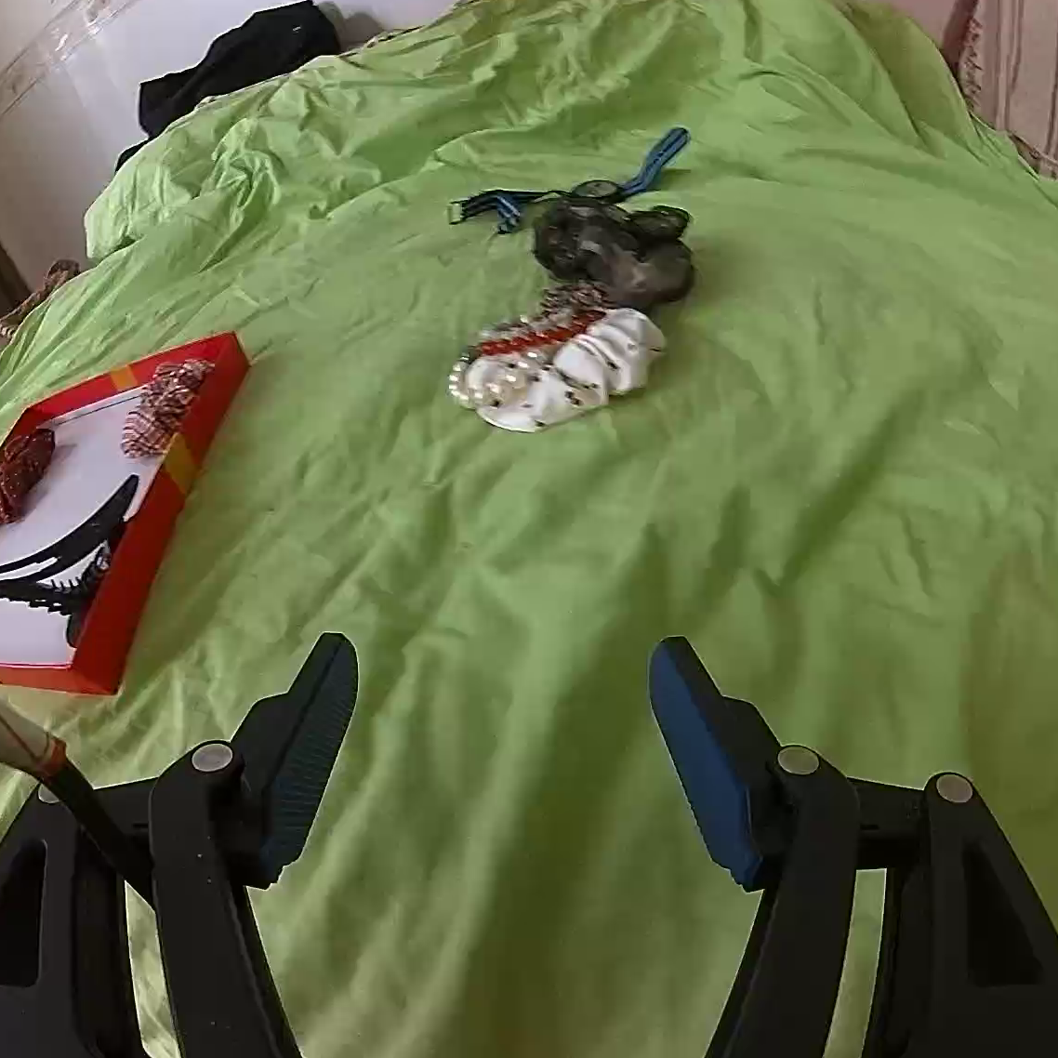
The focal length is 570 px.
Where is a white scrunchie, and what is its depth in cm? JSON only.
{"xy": [607, 359], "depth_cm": 25.7}
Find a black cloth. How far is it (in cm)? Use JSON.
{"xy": [277, 40], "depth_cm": 56.9}
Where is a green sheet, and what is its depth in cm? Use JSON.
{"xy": [922, 472], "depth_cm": 19.1}
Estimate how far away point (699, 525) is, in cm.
19.2
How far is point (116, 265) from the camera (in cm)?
53.8
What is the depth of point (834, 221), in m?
0.323
